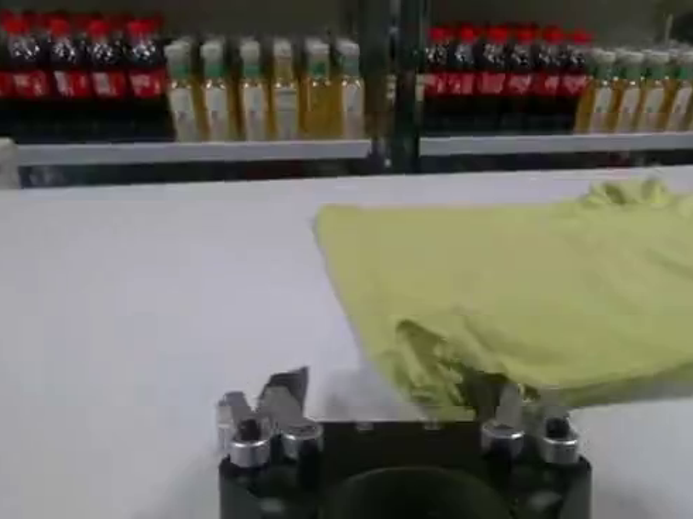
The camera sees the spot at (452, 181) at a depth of 57.6 centimeters.
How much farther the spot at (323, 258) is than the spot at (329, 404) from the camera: 14.9 centimeters.
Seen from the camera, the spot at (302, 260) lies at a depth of 37.9 centimeters.
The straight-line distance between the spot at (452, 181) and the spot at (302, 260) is 27.6 centimeters.
